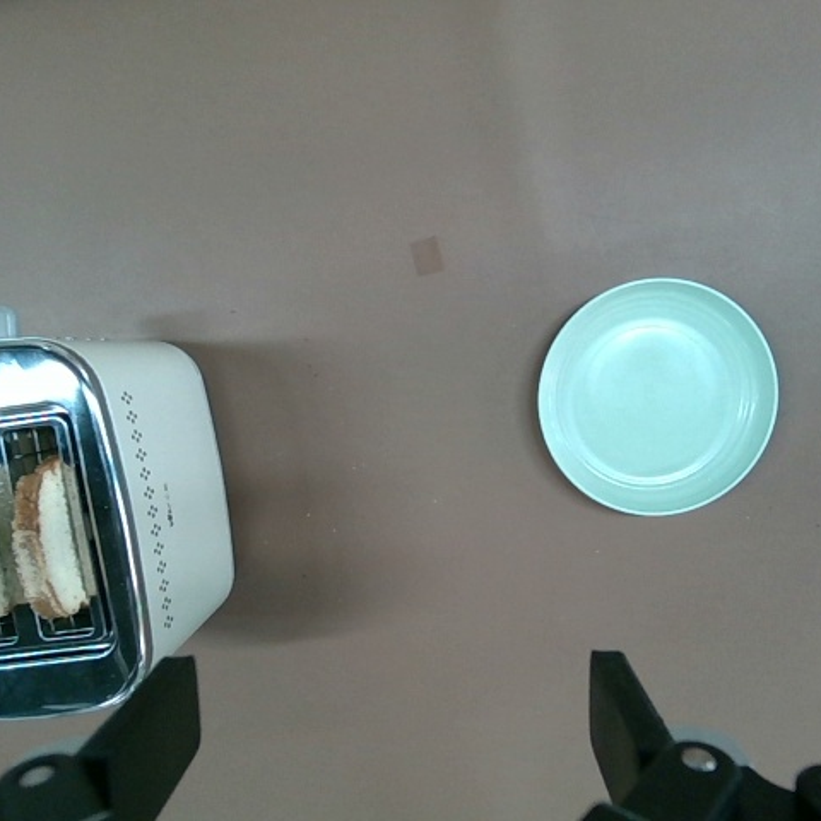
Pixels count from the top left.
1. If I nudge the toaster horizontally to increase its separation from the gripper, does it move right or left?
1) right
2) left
2
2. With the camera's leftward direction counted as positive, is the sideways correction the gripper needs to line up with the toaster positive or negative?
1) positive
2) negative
1
